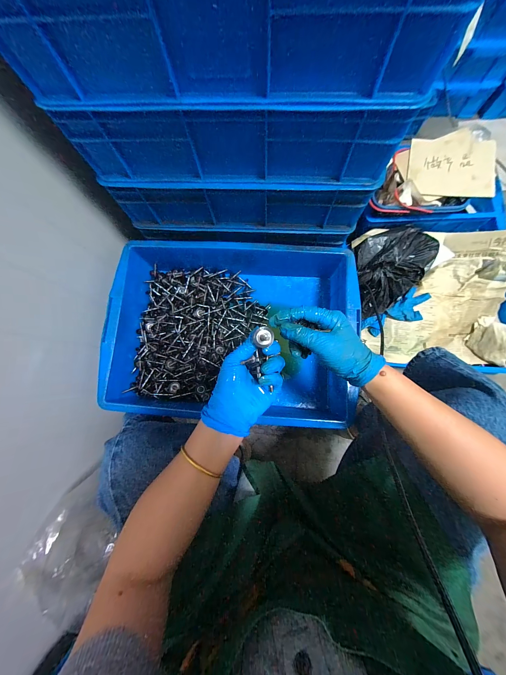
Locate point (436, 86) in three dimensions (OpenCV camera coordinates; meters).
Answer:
(0.605, -0.826, 0.750)

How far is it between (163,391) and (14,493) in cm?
30.6

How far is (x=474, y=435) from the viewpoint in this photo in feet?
0.779

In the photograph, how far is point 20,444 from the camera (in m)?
0.425

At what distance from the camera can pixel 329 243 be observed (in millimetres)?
523

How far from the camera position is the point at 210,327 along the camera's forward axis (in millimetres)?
530

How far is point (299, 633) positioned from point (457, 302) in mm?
769

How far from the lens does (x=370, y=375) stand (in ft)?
0.845

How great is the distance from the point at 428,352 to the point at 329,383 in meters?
0.199

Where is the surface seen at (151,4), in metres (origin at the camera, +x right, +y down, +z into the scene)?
(-0.091, -0.298, 0.205)

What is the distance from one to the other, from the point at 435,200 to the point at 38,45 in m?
0.756

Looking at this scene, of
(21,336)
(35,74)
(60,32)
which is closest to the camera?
(60,32)

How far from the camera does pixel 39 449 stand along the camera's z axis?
1.522 ft

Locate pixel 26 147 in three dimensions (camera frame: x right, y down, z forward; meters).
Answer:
(-0.347, -0.290, 0.348)

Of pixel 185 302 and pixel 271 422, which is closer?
pixel 271 422

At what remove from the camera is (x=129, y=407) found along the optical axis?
1.389ft

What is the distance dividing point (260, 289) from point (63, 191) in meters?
0.423

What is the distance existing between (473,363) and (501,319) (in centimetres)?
16.0

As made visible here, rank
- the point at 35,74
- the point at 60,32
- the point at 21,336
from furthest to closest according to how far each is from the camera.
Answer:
the point at 21,336, the point at 35,74, the point at 60,32

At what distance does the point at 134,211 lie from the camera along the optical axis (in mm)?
465

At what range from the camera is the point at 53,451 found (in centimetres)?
49.4

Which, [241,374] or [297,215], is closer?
[241,374]

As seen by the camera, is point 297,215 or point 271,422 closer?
point 271,422
